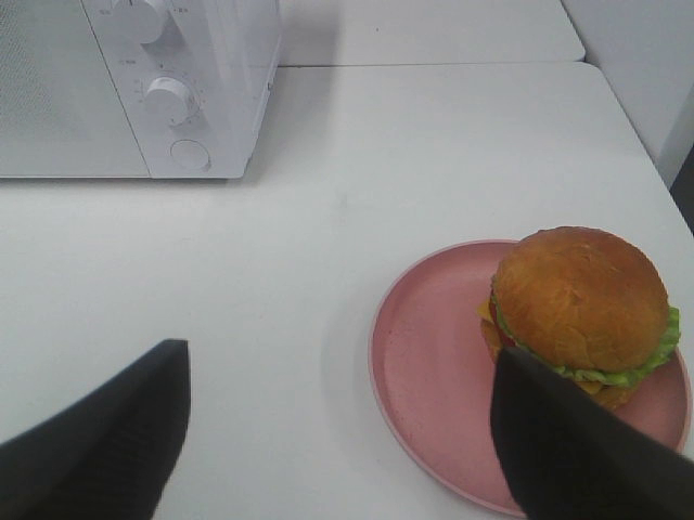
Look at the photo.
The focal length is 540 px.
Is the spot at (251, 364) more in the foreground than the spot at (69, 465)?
no
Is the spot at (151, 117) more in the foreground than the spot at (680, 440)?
no
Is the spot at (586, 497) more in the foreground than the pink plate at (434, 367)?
yes
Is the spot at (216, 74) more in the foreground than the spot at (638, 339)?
no
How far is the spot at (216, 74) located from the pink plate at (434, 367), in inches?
12
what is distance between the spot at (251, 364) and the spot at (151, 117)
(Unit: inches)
10
